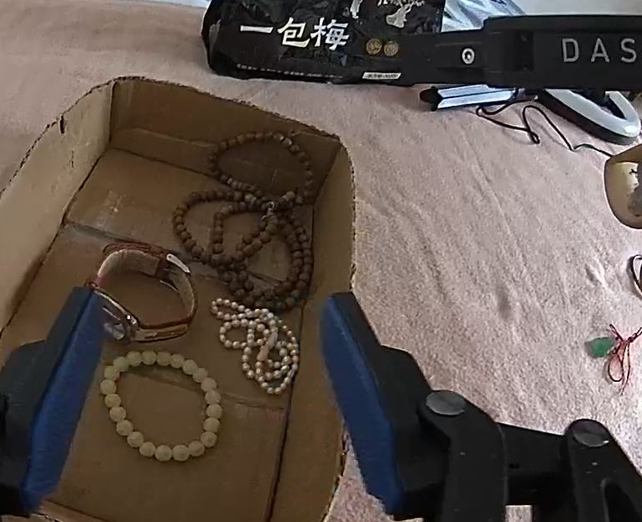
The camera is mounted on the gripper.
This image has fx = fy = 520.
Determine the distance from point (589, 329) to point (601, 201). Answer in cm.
The 3D distance between point (589, 329) and point (601, 201) comes to 20.7 centimetres.

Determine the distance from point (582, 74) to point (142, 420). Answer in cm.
The 3D distance between point (582, 74) and point (142, 420) comes to 23.0 centimetres.

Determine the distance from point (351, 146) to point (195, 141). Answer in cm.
The 3D distance between point (351, 146) and point (195, 141) comes to 15.2 centimetres.

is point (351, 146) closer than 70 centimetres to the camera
yes

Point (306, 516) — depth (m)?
Point (306, 516) appears at a camera distance of 0.190 metres.

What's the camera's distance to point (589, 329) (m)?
From where the picture was taken, point (589, 329) is about 0.385 metres away.

